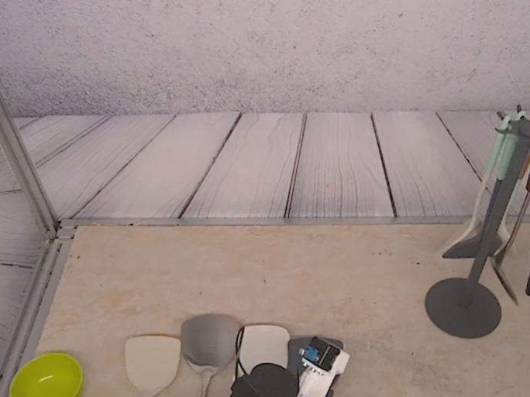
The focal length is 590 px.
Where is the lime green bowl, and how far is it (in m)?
(46, 382), 0.978 m
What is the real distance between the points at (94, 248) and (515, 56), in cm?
87.8
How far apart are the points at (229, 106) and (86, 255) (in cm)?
42.5
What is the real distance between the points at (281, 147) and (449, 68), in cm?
33.8
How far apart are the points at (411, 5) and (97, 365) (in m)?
0.795
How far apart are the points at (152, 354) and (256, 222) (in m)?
0.389
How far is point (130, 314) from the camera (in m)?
1.089
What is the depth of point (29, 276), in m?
1.207
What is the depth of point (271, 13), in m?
0.943
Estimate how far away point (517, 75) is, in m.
1.027
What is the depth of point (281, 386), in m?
0.628
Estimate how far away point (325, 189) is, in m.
1.213
